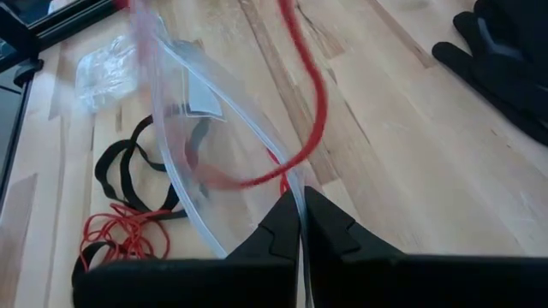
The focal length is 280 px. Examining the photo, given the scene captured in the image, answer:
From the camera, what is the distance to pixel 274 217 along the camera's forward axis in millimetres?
77

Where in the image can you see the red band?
(320, 103)

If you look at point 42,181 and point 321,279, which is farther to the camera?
point 42,181

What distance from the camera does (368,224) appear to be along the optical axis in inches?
8.66

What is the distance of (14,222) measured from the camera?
1.121 ft

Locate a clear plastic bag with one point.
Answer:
(185, 128)

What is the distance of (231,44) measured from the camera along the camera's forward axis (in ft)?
1.220

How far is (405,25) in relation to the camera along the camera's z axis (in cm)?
29.9

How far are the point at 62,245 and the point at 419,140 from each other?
380mm

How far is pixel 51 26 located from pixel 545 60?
73.8 cm

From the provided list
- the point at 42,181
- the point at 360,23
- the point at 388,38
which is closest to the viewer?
the point at 388,38

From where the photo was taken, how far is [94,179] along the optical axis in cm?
33.4

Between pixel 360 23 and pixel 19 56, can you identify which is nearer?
pixel 360 23

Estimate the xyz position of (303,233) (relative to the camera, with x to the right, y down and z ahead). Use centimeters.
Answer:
(1.0, 2.5, 8.6)

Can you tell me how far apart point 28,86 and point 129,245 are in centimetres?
41.5

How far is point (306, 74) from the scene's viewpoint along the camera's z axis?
309 mm

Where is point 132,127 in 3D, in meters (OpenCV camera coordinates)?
(-0.179, -0.033, 0.355)

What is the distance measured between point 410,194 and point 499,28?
17.3cm

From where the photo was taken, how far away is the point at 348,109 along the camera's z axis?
0.273 meters
